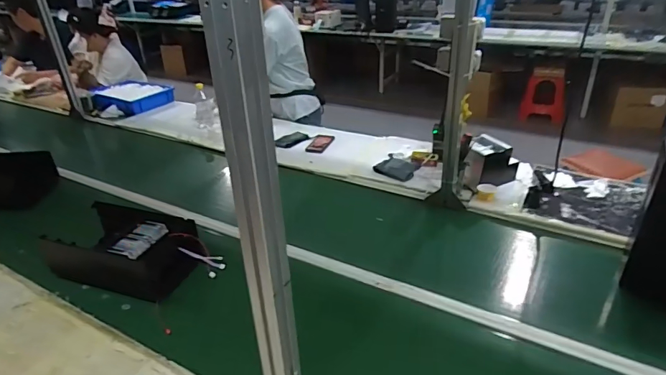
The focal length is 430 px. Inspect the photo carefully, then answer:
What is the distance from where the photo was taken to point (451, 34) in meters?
1.203

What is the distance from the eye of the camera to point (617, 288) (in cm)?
109.3

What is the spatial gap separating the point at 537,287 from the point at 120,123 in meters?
2.027

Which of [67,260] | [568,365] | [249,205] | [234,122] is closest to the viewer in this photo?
[234,122]

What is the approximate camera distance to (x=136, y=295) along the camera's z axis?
1.089 metres

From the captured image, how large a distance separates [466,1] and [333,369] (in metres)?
0.951

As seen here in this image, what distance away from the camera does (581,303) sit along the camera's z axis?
122.4cm

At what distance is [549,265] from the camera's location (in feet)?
4.138

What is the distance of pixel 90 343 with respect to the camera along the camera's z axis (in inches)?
37.97

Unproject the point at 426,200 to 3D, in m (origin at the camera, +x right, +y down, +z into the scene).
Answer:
(0.305, 0.041, 1.414)

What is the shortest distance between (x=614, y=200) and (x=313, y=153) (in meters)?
1.045

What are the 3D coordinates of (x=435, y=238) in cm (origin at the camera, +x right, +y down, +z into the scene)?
(32.1, 15.9, 136.3)

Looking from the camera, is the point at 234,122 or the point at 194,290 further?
the point at 194,290

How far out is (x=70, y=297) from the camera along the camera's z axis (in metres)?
1.121

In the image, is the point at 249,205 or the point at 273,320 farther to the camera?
the point at 273,320

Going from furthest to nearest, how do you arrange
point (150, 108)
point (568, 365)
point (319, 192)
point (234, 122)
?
1. point (150, 108)
2. point (319, 192)
3. point (568, 365)
4. point (234, 122)

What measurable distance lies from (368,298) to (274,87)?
1258 millimetres

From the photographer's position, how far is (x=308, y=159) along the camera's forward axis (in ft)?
5.566

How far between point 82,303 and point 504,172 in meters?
1.273

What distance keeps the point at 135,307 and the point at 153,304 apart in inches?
1.89

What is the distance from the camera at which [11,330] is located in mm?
1035

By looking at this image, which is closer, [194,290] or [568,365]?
[568,365]

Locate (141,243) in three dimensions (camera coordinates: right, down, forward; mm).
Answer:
(-490, 144, 1112)
